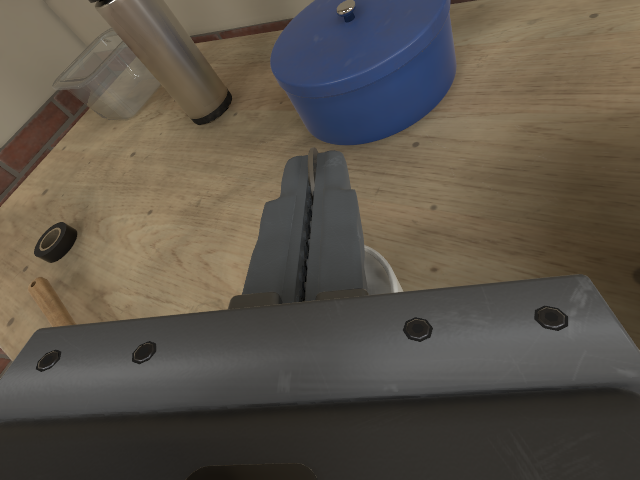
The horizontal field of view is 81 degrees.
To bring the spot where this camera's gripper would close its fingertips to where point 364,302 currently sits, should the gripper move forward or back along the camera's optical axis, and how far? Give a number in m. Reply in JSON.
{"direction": "back", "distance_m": 0.083}

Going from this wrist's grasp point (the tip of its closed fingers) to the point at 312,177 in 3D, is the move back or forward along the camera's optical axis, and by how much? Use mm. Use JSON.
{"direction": "back", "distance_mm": 21}

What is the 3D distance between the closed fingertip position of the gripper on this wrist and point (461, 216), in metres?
0.210

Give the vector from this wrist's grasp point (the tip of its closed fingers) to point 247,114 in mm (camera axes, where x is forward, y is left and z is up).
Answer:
(406, 108, 161)

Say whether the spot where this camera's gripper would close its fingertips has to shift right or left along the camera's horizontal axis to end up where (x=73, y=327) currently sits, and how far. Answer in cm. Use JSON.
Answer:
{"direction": "left", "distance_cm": 5.2}

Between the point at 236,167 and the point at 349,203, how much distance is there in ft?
1.347

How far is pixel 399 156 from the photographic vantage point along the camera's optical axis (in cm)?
38.8

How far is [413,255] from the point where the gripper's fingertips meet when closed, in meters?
0.192

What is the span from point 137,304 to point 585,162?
1.538 ft

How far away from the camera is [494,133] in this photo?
1.161ft

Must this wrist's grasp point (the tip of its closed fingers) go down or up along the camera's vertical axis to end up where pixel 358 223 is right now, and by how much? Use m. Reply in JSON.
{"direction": "down", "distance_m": 0.022}

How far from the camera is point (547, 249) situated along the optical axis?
278 mm

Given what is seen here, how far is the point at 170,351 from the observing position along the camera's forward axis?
6.9 centimetres

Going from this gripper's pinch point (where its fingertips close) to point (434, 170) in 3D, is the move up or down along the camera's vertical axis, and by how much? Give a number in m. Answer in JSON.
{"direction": "up", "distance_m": 0.040}

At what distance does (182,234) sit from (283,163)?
6.12 inches

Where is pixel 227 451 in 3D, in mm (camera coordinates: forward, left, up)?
(53, 13, -30)

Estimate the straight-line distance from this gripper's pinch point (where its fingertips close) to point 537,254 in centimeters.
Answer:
21.0

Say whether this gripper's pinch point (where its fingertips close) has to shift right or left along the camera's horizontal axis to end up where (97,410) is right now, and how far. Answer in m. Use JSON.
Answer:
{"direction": "left", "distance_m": 0.037}

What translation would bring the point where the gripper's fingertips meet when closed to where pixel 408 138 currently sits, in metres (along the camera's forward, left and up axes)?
(0.244, -0.095, 0.081)

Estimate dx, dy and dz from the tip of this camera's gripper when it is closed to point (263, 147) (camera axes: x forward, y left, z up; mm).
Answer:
(344, 75, 97)
